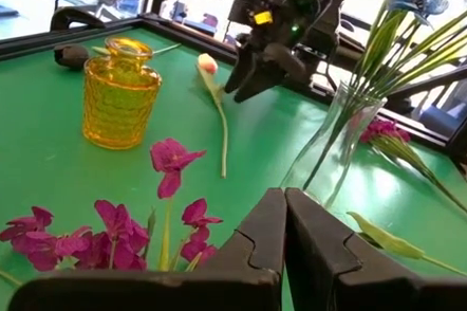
Measured at the fingertips, my distance to the stem near [164, 262] is 17.2 centimeters.
The distance separating the yellow vase from the fingertips is 25.9 centimeters.
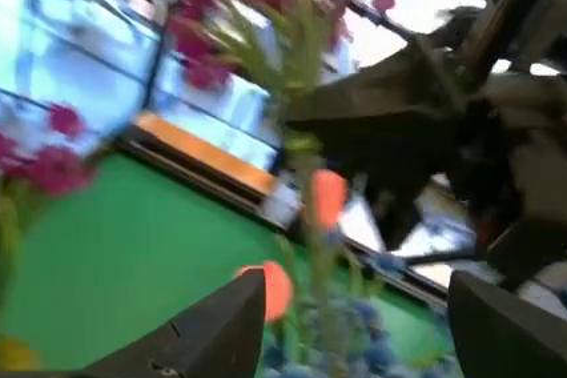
Measured at the fingertips, my distance to the yellow vase near [17, 358] is 36.9 centimeters.
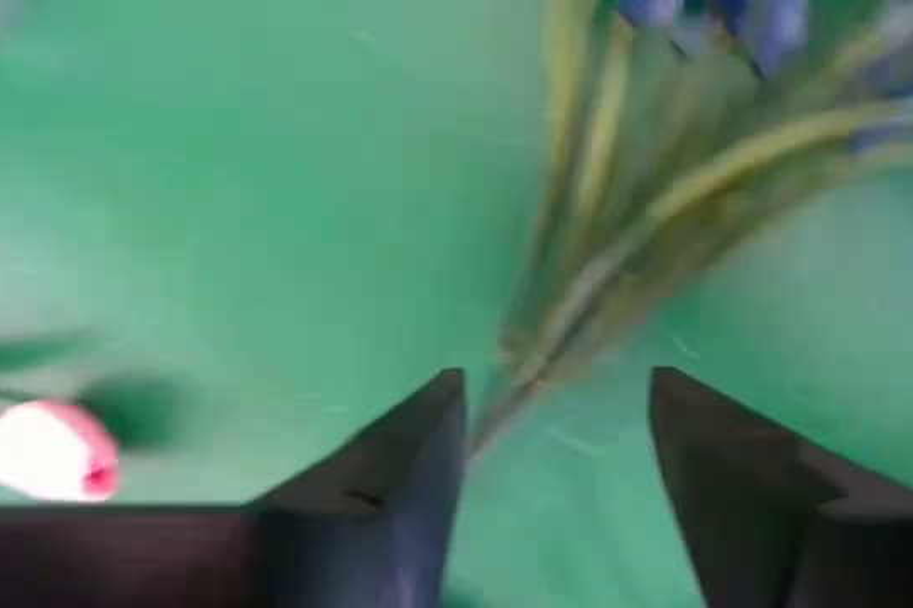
Measured at the fingertips, my distance to the pink tulip is 19.5 centimeters.
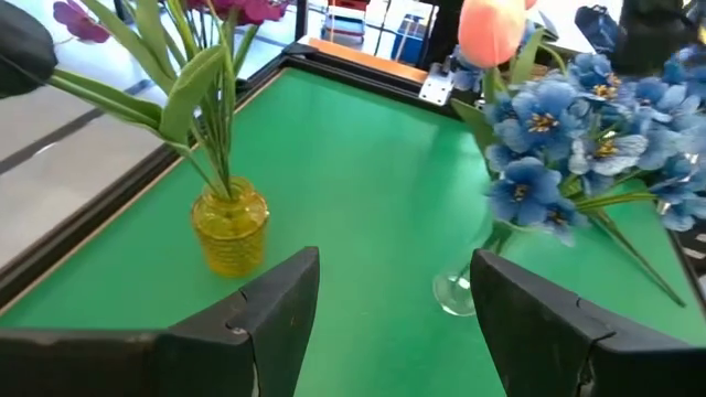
Measured at the fingertips, my distance to the dark tulip bud near [28, 56] is 14.7 centimeters.
